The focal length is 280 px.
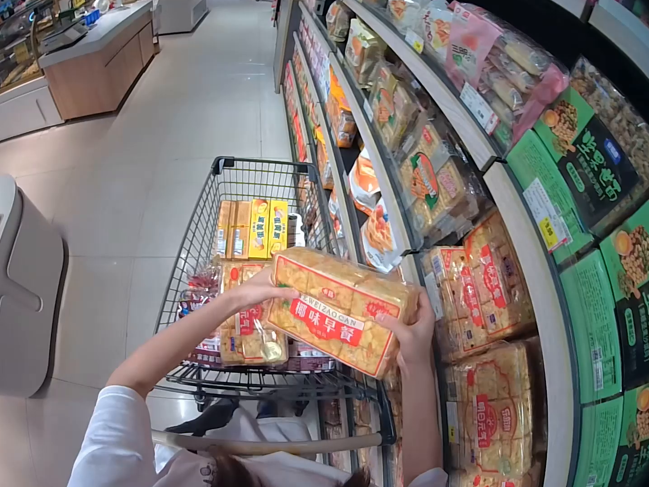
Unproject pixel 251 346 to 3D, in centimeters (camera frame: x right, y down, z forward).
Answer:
(-14.4, 21.2, 52.6)

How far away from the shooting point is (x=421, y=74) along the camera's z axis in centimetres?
47.4

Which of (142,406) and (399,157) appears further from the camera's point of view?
(399,157)

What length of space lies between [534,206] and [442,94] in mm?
269

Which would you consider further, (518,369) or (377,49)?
(377,49)

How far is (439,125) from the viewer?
557 mm

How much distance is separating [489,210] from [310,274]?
368 mm

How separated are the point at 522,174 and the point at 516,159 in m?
0.025

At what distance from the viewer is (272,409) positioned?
43.63 inches

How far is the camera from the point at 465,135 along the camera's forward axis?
388mm

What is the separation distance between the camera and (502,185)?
33.0 centimetres

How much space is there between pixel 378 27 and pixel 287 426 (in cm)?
98.3

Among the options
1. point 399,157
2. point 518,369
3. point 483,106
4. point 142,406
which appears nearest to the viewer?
point 142,406

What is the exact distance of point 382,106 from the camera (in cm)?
70.0

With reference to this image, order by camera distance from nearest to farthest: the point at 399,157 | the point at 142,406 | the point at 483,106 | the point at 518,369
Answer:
the point at 142,406, the point at 518,369, the point at 483,106, the point at 399,157

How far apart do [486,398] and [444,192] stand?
0.390 metres

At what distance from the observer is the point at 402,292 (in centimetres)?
35.9

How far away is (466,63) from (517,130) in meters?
0.156

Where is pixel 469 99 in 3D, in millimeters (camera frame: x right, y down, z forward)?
(266, -248, 394)

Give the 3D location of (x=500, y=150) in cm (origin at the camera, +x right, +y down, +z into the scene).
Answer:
(28.3, -14.1, 35.4)

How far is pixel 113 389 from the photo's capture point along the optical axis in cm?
22.0

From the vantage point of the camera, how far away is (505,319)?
427 mm
